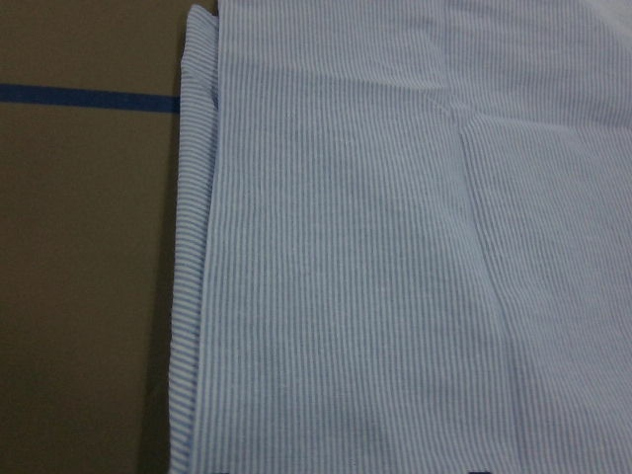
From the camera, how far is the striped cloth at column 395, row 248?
About 21.1 cm.
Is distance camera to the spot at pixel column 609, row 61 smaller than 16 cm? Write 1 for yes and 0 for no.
0
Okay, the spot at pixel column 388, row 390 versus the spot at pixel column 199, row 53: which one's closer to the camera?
The spot at pixel column 388, row 390.
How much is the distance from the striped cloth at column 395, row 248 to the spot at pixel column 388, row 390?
About 6.3 cm.
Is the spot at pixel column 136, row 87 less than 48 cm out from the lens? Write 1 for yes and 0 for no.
1
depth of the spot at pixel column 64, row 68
About 22.1 cm.
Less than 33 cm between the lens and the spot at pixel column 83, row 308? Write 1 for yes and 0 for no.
1
